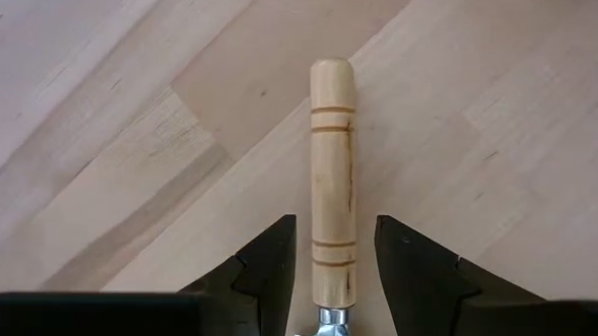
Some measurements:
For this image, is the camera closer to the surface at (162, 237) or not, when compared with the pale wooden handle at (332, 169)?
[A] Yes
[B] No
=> B
